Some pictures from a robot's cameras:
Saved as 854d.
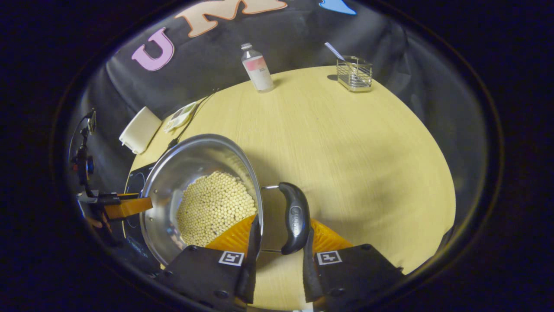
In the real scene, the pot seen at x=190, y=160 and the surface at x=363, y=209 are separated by 0.275 m, point to point.
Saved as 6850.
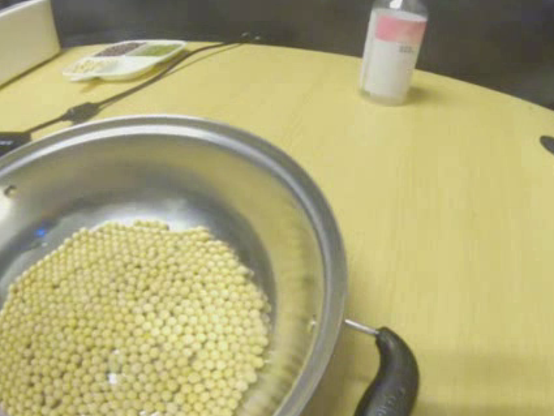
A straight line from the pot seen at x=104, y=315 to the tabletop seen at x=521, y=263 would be 0.286 m long.
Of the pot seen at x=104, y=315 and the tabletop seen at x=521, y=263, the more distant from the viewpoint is the tabletop.
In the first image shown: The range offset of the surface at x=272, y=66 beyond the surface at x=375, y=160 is 0.255 m.
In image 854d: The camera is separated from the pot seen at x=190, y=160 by 0.206 m.
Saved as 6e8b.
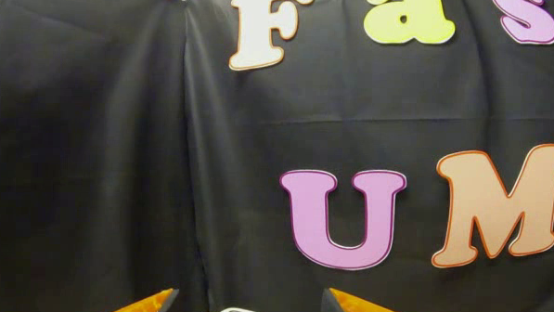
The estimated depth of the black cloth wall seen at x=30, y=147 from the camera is 0.401 m.
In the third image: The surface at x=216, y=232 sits 0.791 m from the camera.
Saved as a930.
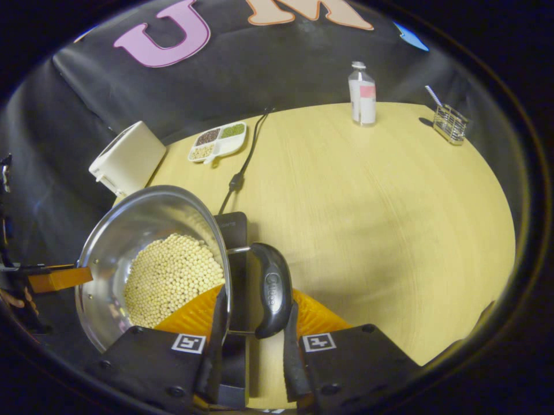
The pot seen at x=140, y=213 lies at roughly 0.187 m from the camera.
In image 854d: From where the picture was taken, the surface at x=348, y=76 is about 0.264 m away.
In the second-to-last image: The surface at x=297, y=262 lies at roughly 0.701 m from the camera.
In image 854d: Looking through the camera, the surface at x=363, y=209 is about 0.145 m away.
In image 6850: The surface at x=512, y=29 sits 0.494 m from the camera.
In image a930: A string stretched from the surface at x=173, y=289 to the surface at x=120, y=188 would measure 0.317 m.
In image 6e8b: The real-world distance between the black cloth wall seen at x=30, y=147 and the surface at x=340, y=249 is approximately 0.691 m.
